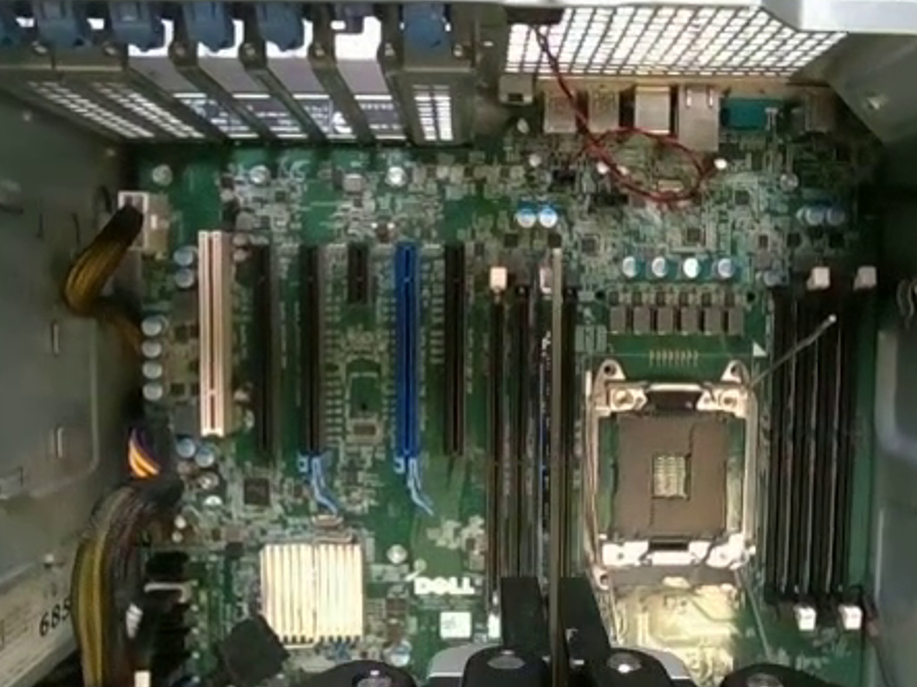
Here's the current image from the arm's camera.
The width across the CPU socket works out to 75 millimetres.
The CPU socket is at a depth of 360 millimetres.
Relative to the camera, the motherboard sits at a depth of 357 millimetres.
